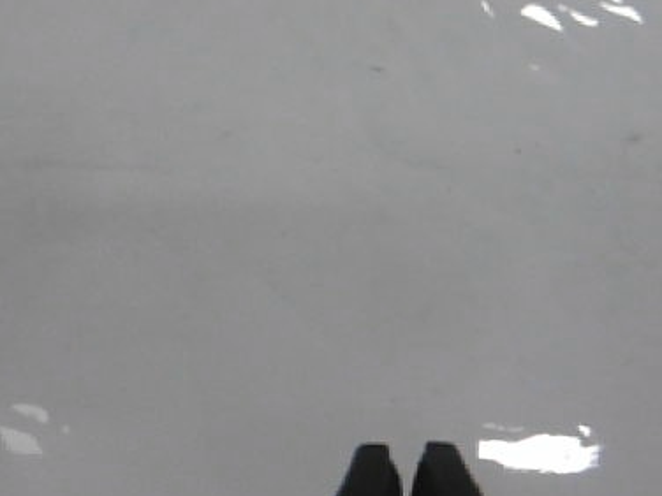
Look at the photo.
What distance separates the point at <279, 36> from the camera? 17.1 cm
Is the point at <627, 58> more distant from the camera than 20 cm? No
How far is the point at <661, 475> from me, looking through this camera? 15.2 cm
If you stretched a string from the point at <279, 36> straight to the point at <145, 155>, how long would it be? 3.5 cm
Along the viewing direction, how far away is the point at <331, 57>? 16.9 cm
